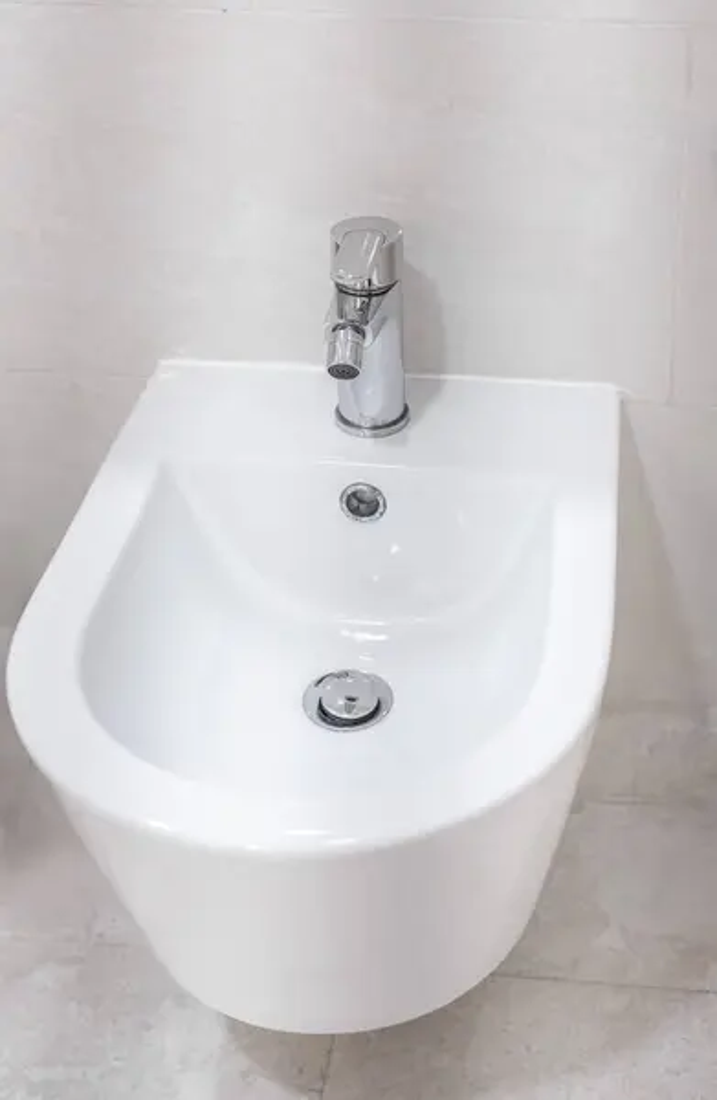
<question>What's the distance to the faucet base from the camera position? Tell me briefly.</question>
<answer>Looks like 1.5m.</answer>
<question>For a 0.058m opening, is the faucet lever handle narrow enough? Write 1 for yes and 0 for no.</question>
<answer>1</answer>
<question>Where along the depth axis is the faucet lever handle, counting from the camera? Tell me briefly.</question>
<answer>Around 1.4m.</answer>
